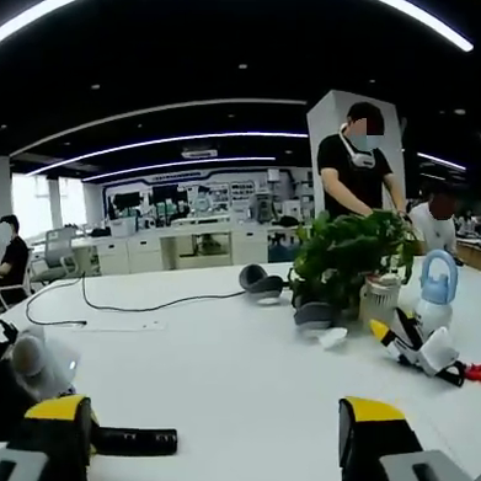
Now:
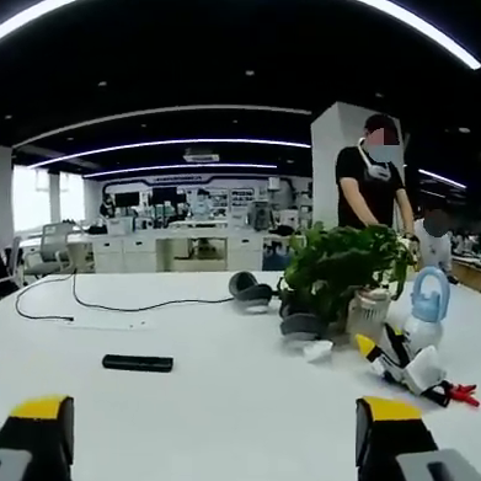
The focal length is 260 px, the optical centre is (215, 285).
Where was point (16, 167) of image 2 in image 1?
[15, 176]
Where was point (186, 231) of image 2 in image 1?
[189, 228]
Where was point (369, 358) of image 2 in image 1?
[384, 342]
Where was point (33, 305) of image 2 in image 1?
[44, 312]
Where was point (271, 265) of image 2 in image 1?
[276, 256]
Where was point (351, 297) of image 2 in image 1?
[361, 283]
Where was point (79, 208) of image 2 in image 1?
[80, 212]
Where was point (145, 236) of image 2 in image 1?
[149, 236]
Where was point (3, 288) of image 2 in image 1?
[12, 296]
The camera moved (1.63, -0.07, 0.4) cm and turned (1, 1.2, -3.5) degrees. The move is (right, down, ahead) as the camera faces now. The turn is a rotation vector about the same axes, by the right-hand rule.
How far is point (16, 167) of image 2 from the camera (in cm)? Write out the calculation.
In image 1: (15, 176)
Lens distortion: too large to triangulate
Depth: about 353.6 cm
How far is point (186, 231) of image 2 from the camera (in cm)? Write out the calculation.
In image 1: (189, 228)
Lens distortion: small
With the camera's turn undone = (189, 228) rotated by (-1, -1.2, 3.5) degrees = (187, 231)
Shift in x = 187 - 186 = 1 px, too small to triangulate
Depth: about 284.1 cm
